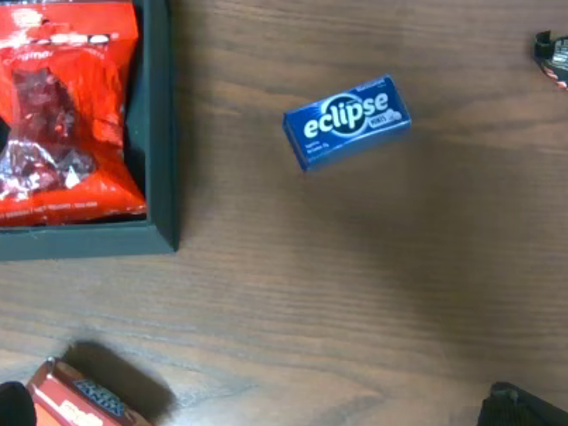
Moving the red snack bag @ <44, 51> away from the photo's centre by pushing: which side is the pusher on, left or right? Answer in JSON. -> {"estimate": "right"}
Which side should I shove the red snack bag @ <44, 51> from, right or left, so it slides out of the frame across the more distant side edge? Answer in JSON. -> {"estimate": "left"}
